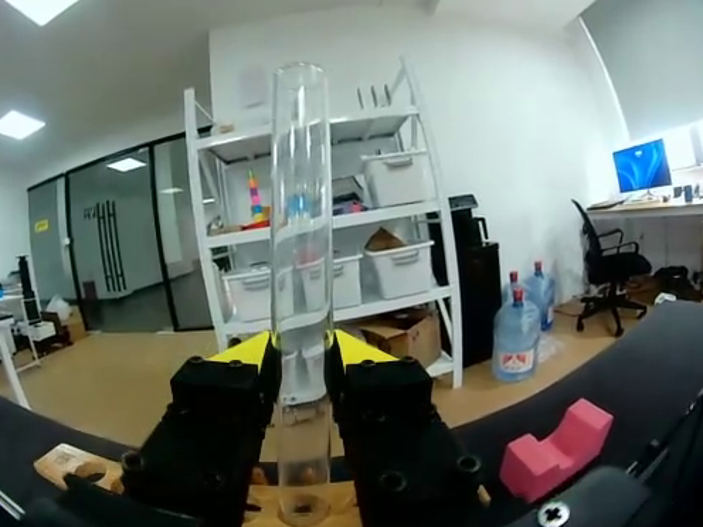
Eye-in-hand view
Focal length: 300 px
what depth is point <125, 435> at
Close to 110.3cm.

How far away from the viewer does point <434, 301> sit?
168.3cm from the camera.

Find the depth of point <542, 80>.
Point <542, 80> sits about 180.1cm away.

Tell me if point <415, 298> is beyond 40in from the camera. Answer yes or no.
yes

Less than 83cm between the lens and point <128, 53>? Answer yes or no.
no

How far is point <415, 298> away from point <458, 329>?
The distance is about 31.4cm.

